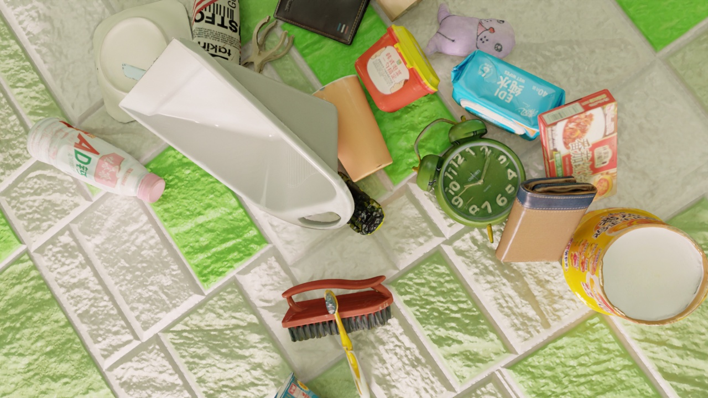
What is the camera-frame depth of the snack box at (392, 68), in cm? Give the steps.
Opposite edges: (390, 25), (432, 93)
True size parallel to the image plane ≈ 10.1 cm
Apparent size = √((432 - 390)² + (93 - 25)²) = 80 px
Focal length ≈ 510 px
Distance = focal length × true size / apparent size = 510 × 10.1 / 80 = 64.4 cm
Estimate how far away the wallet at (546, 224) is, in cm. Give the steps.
Opposite edges: (565, 176), (533, 261)
True size parallel to the image plane ≈ 10.8 cm
Apparent size = √((565 - 533)² + (261 - 176)²) = 91 px
Distance = focal length × true size / apparent size = 510 × 10.8 / 91 = 60.5 cm
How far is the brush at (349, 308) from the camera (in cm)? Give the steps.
Opposite edges: (282, 320), (393, 300)
True size parallel to the image plane ≈ 14.8 cm
Apparent size = √((393 - 282)² + (320 - 300)²) = 113 px
Distance = focal length × true size / apparent size = 510 × 14.8 / 113 = 66.8 cm
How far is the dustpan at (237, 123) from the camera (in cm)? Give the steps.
Opposite edges: (127, 93), (355, 207)
True size parallel to the image plane ≈ 30.1 cm
Apparent size = √((355 - 127)² + (207 - 93)²) = 255 px
Distance = focal length × true size / apparent size = 510 × 30.1 / 255 = 60.2 cm
